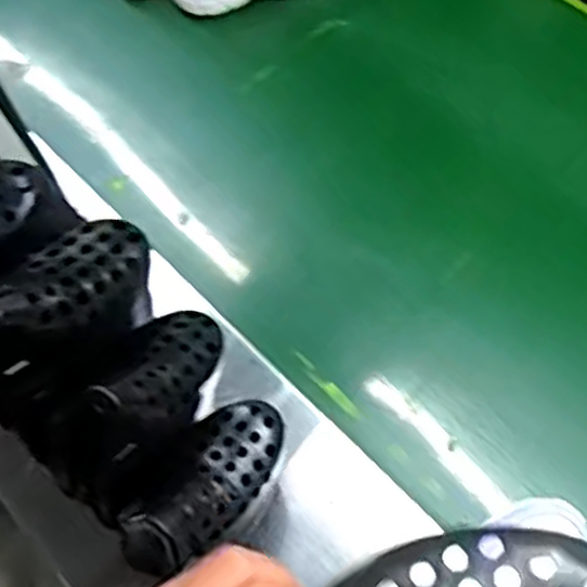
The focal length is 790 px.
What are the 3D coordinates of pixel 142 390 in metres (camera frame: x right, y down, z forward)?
(-0.097, 0.062, 0.531)

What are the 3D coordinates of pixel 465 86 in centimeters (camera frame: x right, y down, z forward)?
(18.4, -22.2, 81.8)

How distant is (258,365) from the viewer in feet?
2.356

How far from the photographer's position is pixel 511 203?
77.2cm

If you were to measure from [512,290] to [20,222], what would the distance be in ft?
1.485

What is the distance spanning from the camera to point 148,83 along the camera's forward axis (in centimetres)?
94.3

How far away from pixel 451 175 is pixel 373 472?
310 mm

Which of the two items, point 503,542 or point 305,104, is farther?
point 305,104

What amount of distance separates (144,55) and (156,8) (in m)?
0.067

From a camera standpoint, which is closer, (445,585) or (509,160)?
(445,585)

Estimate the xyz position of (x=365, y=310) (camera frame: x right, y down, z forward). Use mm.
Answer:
(73, 16, 783)

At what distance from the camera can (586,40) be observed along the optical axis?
82.2 cm

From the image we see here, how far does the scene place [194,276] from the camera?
0.797m

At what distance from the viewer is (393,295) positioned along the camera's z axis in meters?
0.782

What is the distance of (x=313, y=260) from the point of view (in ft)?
2.637

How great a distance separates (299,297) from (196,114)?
0.263 m

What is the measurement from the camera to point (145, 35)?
981 mm

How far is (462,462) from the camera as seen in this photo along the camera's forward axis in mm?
682

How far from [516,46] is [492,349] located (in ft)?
1.091

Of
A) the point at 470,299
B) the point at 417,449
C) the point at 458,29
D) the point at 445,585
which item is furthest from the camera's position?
the point at 458,29

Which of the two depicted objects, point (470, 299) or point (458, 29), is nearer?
point (470, 299)

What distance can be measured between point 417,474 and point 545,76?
0.437m

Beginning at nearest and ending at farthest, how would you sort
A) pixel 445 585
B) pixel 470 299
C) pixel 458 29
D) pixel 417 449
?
pixel 445 585 → pixel 417 449 → pixel 470 299 → pixel 458 29
